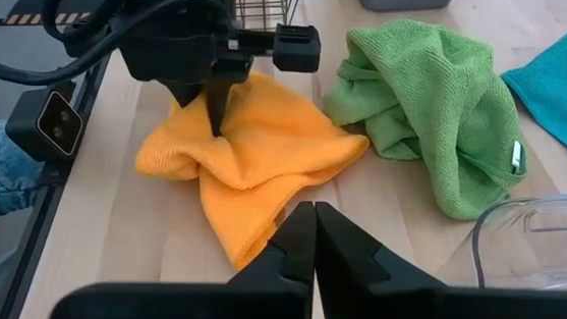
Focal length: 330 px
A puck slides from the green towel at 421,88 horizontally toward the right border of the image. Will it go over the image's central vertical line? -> no
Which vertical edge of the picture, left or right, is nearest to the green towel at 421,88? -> right
